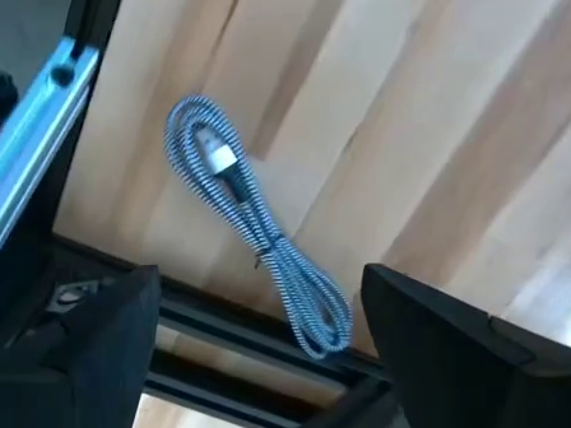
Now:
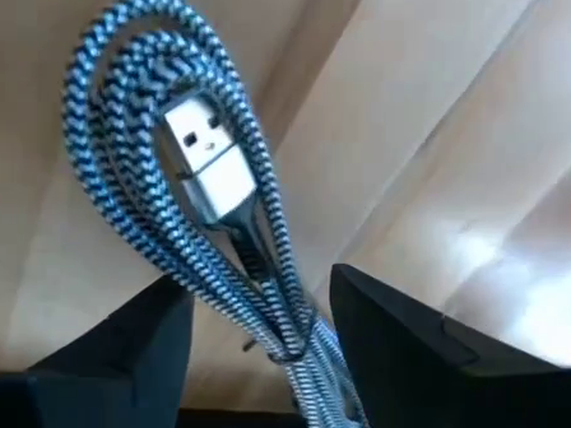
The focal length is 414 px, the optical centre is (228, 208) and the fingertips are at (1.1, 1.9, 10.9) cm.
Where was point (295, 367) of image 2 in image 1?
[266, 257]
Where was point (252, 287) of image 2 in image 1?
[238, 206]
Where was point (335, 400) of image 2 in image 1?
[307, 299]
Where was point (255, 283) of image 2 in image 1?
[239, 204]
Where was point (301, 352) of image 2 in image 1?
[269, 247]
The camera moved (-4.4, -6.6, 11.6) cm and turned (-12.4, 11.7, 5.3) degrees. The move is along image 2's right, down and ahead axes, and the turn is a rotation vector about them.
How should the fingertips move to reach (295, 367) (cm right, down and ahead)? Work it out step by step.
Match in image 1: (266, 257)
Lens distortion: small
Without the rotation = (266, 257) rotated by (12.4, -11.7, -5.3) degrees = (181, 167)
Shift in y = 167 - 367 = -200 px
Pixels from centre = 167 - 208 = -41 px
Depth = (focal length * move down - pixels from centre * move ahead) / shift = (414 * (-6.6) - (-41) * 11.6) / (-200) = (-2732.4 - (-475.6)) / (-200) = -2256.8 / (-200) = 11.3 cm
Right of the camera = (x - centre x) * depth / focal length = (295 - 228) * 11.3 / 414 = 1.8 cm
Down from the camera = (y - centre y) * depth / focal length = (367 - 208) * 11.3 / 414 = 4.3 cm
From the fingertips = (right, down, depth) - fingertips = (1.8, 4.3, 11.3) - (1.1, 1.9, 10.9) = (0.7, 2.4, 0.4) cm
Would closing now pinch that exact spot? no
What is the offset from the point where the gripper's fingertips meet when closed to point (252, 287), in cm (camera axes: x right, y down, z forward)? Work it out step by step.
Match in image 1: (238, 206)
Lens distortion: small
Without the rotation = (238, 206) rotated by (12.4, -11.7, -5.3) degrees = (147, 117)
Shift in y = 117 - 287 = -170 px
Pixels from centre = 117 - 208 = -91 px
Depth = (focal length * move down - pixels from centre * move ahead) / shift = (414 * (-6.6) - (-91) * 11.6) / (-170) = (-2732.4 - (-1055.6)) / (-170) = -1676.8 / (-170) = 9.9 cm
Right of the camera = (x - centre x) * depth / focal length = (252 - 228) * 9.9 / 414 = 0.6 cm
Down from the camera = (y - centre y) * depth / focal length = (287 - 208) * 9.9 / 414 = 1.9 cm
From the fingertips = (right, down, depth) - fingertips = (0.6, 1.9, 9.9) - (1.1, 1.9, 10.9) = (-0.5, 0.0, -1.0) cm
Would closing now pinch that exact spot? yes
